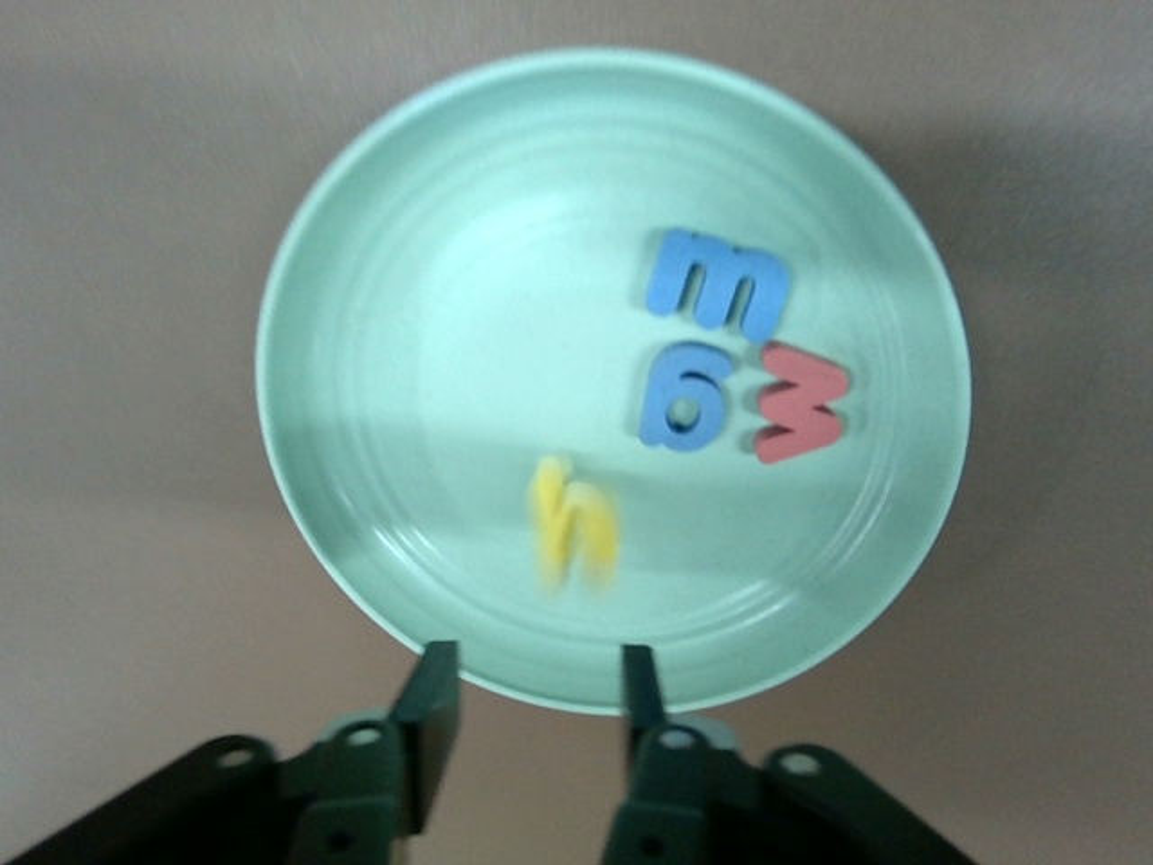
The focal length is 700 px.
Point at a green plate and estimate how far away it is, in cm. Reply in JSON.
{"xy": [458, 328], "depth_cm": 21.3}
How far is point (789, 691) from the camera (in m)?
0.258
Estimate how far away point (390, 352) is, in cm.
21.7
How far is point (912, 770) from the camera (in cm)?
26.5
